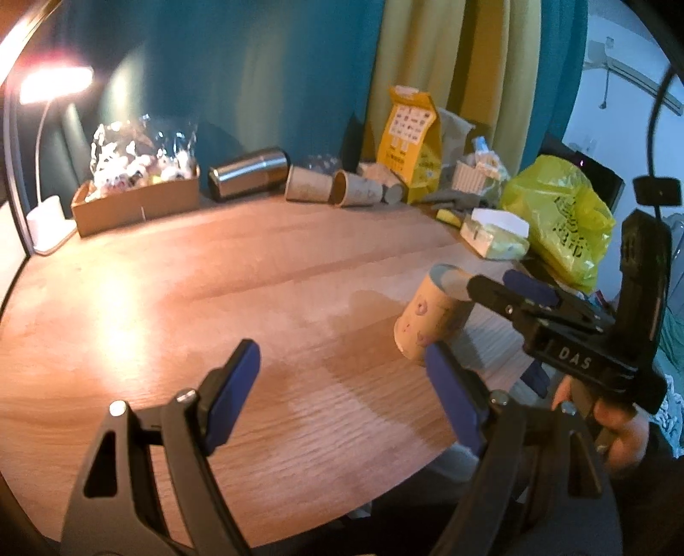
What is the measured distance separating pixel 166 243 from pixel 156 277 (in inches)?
3.12

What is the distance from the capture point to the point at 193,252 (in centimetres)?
32.0

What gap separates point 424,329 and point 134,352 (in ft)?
0.912

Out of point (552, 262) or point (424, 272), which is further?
point (552, 262)

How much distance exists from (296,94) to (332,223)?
319 mm

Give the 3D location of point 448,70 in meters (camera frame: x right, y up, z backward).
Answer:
(0.315, 0.598, -0.530)

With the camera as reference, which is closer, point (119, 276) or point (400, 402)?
point (400, 402)

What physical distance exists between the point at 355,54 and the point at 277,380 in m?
0.676

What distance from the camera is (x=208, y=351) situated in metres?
0.214

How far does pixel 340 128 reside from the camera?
584 mm

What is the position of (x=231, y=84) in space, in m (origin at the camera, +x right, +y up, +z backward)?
(-0.218, 0.389, -0.390)

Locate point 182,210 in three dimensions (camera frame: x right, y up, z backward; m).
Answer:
(-0.279, 0.120, -0.397)

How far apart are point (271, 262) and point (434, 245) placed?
0.278 metres

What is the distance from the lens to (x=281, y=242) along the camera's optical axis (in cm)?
37.2

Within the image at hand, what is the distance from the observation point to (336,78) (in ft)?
1.583

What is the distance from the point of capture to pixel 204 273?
294 millimetres

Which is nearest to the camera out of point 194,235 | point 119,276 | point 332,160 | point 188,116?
point 119,276

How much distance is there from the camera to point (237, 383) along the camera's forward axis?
0.088m

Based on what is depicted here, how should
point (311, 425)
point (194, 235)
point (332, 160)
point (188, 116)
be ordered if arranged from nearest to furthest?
point (311, 425) → point (194, 235) → point (188, 116) → point (332, 160)

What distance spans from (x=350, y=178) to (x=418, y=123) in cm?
21.2

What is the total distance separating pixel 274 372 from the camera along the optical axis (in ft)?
0.700

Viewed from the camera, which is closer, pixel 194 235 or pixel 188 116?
pixel 194 235

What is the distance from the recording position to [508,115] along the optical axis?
1.998ft
